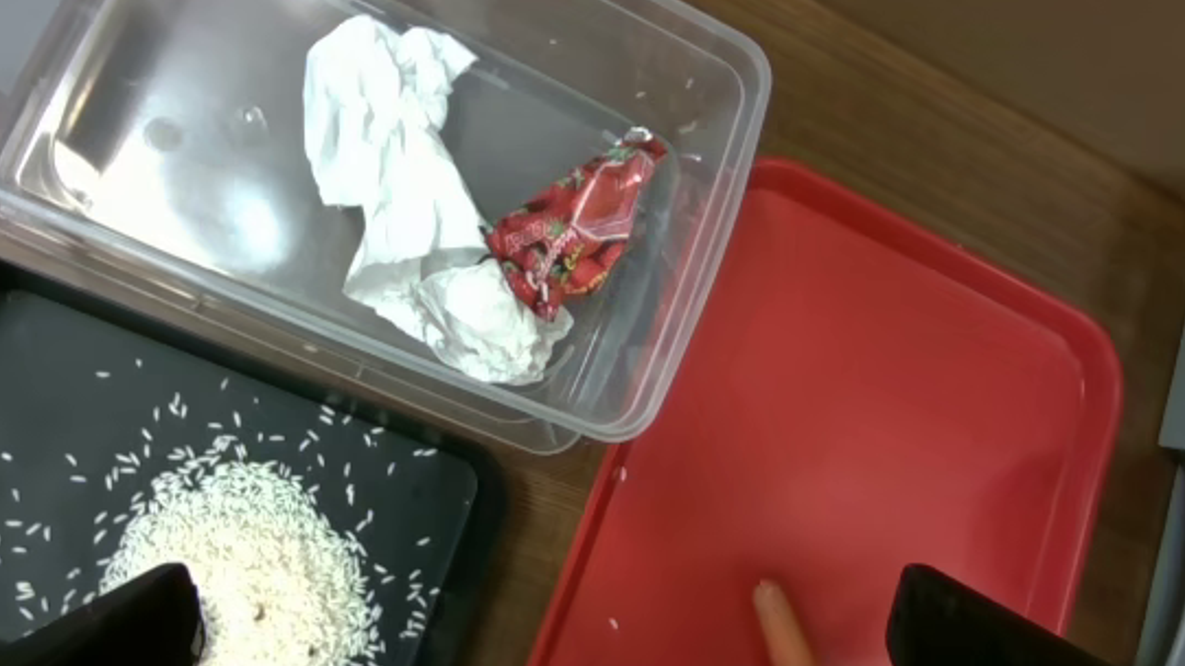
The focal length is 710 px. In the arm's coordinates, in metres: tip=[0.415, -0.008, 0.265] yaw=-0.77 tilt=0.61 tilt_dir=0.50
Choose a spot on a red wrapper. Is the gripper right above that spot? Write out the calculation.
Red wrapper: pixel (557, 242)
Going straight down, the gripper lands at: (437, 482)
Error right in the picture ≈ 0.054 m
Error up in the picture ≈ 0.119 m
Picture right, in the arm's axes = (cos(yaw), sin(yaw)) = (cos(-0.77), sin(-0.77)) = (0.718, -0.696)
Picture up, in the arm's axes = (-sin(yaw), cos(yaw)) = (0.696, 0.718)
Move = error right × picture right + error up × picture up = 0.054 × (0.718, -0.696) + 0.119 × (0.696, 0.718) = (0.122, 0.048) m
Goal = tip + move = (0.415, -0.008) + (0.122, 0.048) = (0.537, 0.040) m
Length of the move = √(0.122² + 0.048²) = 0.131 m
Lined up (within 0.02 m)? 0.131 ≥ 0.02, so no
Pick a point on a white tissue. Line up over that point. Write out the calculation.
White tissue: pixel (382, 75)
Going straight down, the gripper lands at: (437, 482)
Error right in the picture ≈ -0.034 m
Error up in the picture ≈ 0.191 m
Picture right, in the arm's axes = (cos(yaw), sin(yaw)) = (cos(-0.77), sin(-0.77)) = (0.718, -0.696)
Picture up, in the arm's axes = (-sin(yaw), cos(yaw)) = (0.696, 0.718)
Move = error right × picture right + error up × picture up = -0.034 × (0.718, -0.696) + 0.191 × (0.696, 0.718) = (0.109, 0.161) m
Goal = tip + move = (0.415, -0.008) + (0.109, 0.161) = (0.524, 0.153) m
Length of the move = √(0.109² + 0.161²) = 0.194 m
Already lined up (within 0.02 m)? 0.194 ≥ 0.02, so no
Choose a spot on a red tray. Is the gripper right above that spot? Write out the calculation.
Red tray: pixel (879, 437)
Going straight down, the gripper lands at: (437, 482)
Error right in the picture ≈ 0.256 m
Error up in the picture ≈ 0.025 m
Picture right, in the arm's axes = (cos(yaw), sin(yaw)) = (cos(-0.77), sin(-0.77)) = (0.718, -0.696)
Picture up, in the arm's axes = (-sin(yaw), cos(yaw)) = (0.696, 0.718)
Move = error right × picture right + error up × picture up = 0.256 × (0.718, -0.696) + 0.025 × (0.696, 0.718) = (0.201, -0.160) m
Goal = tip + move = (0.415, -0.008) + (0.201, -0.160) = (0.616, -0.168) m
Length of the move = √(0.201² + (-0.160)²) = 0.257 m
Lined up (within 0.02 m)? 0.257 ≥ 0.02, so no
